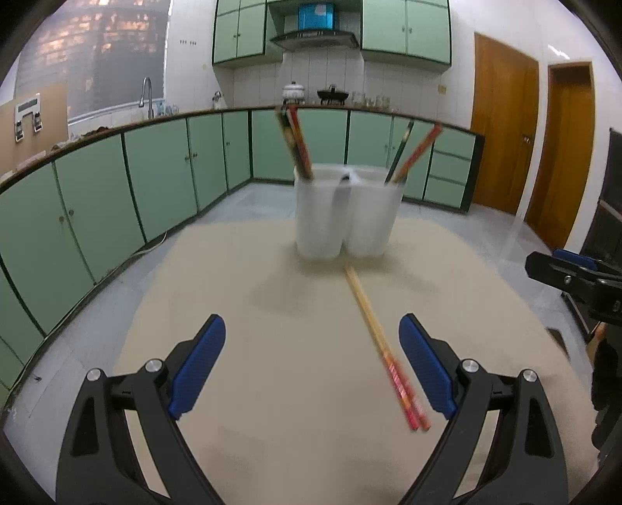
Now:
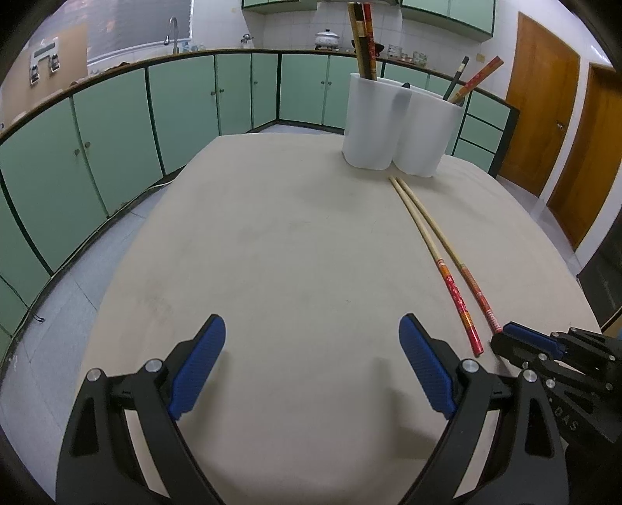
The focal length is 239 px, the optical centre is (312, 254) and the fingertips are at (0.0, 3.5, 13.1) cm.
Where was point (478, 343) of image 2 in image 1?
[416, 419]
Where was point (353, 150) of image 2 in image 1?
[303, 244]
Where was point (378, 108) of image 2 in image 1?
[319, 208]
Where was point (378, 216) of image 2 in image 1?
[326, 313]
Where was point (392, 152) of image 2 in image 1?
[341, 239]
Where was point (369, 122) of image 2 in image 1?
[313, 221]
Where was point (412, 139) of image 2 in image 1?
[357, 226]
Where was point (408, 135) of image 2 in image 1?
[354, 223]
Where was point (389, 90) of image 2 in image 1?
[327, 190]
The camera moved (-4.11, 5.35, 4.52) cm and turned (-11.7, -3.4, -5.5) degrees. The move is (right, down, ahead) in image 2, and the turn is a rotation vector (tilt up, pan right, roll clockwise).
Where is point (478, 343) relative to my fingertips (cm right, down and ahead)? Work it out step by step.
Match in image 1: (416, 419)
Lens distortion: too large to triangulate
Depth ≈ 12.9 cm
Right of the camera ≈ 11.7 cm
Down from the camera ≈ 6.2 cm
Offset = (right, down, depth) - fingertips = (11.7, 6.2, 12.9) - (0.0, 3.5, 13.1) = (11.7, 2.7, -0.2) cm
If I closed now, would that point be between the fingertips? no
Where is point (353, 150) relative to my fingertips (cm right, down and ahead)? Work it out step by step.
Match in image 1: (303, 244)
Lens distortion: too large to triangulate
Depth ≈ 28.6 cm
Right of the camera ≈ 5.3 cm
Down from the camera ≈ -13.6 cm
Offset = (right, down, depth) - fingertips = (5.3, -13.6, 28.6) - (0.0, 3.5, 13.1) = (5.3, -17.1, 15.5) cm
If I closed now, would that point be between the fingertips? no
